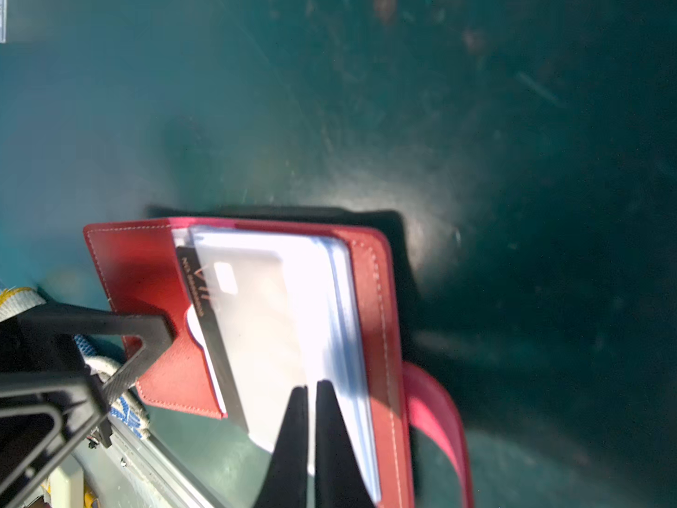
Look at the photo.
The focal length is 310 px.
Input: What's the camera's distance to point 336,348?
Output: 0.097 meters
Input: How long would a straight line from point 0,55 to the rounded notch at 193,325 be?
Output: 0.204 meters
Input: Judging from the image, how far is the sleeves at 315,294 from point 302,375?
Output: 0.033 meters
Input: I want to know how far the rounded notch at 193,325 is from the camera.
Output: 0.133 meters
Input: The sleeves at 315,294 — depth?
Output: 0.093 meters
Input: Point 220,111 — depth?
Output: 0.096 meters
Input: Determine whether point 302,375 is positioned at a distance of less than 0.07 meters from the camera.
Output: no
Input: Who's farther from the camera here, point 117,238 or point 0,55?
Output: point 0,55
